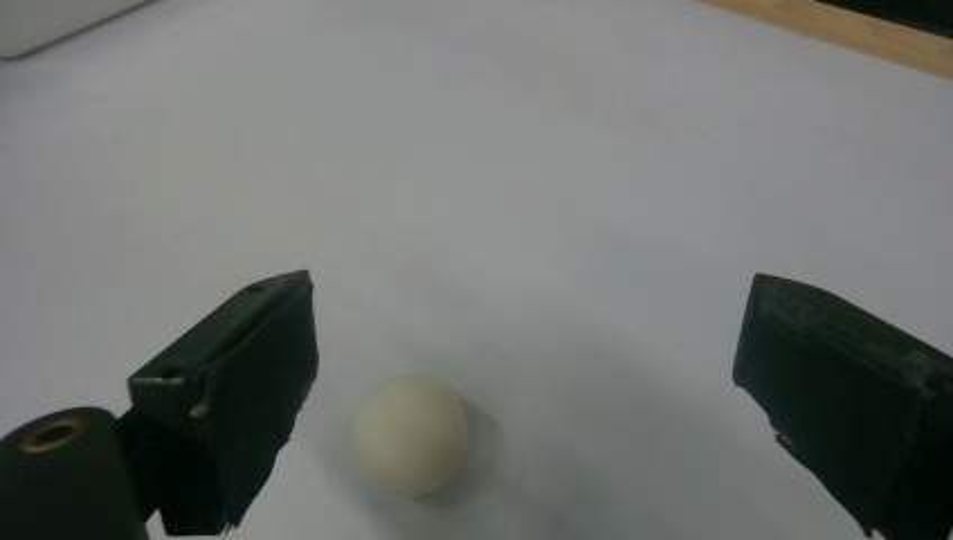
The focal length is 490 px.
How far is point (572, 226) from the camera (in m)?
0.26
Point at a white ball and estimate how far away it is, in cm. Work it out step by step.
Position in the image: (412, 417)
Edge pixels: (410, 376), (410, 496)
Size in the image = 496 − 376 = 120 px
Physical size ≈ 3.8 cm
Depth = focal length × physical size ÷ size in the image = 490 × 3.8 ÷ 120 = 15.5 cm
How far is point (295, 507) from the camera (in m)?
0.18
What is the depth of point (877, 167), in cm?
27.5
